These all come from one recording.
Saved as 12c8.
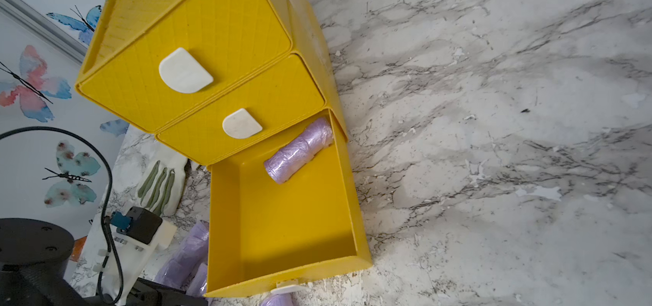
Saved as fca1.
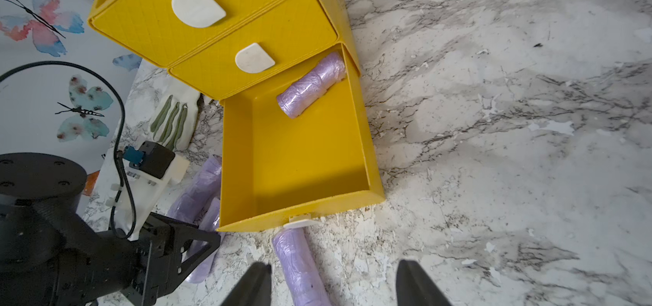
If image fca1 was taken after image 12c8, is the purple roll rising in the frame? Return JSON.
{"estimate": "yes"}
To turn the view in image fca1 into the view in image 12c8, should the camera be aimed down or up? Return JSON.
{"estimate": "up"}
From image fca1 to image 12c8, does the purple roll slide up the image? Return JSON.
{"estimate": "no"}
